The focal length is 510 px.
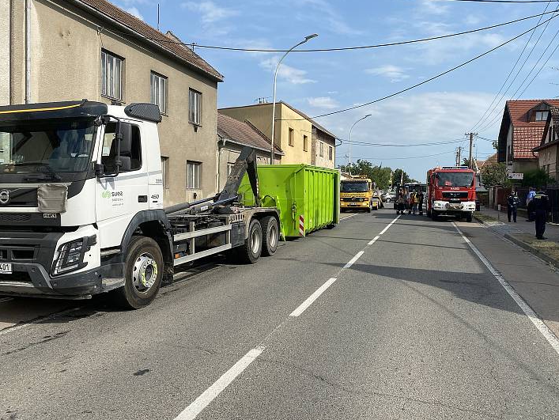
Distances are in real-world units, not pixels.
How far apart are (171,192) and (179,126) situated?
2.56 m

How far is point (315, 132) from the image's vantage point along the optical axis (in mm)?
45231

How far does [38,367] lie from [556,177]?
34.3 metres

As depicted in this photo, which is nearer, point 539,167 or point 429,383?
point 429,383

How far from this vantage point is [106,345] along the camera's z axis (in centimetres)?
535

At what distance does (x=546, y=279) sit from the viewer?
32.6 ft

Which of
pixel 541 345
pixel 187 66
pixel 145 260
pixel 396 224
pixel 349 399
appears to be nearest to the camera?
pixel 349 399

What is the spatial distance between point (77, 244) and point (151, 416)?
2745 millimetres

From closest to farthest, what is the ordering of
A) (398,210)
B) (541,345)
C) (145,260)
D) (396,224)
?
(541,345)
(145,260)
(396,224)
(398,210)

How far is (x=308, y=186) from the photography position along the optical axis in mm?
15048

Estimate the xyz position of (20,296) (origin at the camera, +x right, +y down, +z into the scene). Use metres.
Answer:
(-3.08, 1.03, 6.09)

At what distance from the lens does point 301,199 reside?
14.5m

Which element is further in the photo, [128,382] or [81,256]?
[81,256]

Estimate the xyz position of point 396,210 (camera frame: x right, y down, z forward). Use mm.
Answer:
(8752, -3, 38393)

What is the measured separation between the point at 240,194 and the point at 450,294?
6449 millimetres

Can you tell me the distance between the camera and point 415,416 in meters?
3.71

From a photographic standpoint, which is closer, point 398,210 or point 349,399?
point 349,399

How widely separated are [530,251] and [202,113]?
43.3 ft

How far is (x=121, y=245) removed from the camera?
6398mm

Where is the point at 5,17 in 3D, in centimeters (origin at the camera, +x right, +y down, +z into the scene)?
(-586, -413, 1092)

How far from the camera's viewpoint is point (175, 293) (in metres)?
8.03

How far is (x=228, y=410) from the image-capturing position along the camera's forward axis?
377cm

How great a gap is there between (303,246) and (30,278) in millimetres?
9508
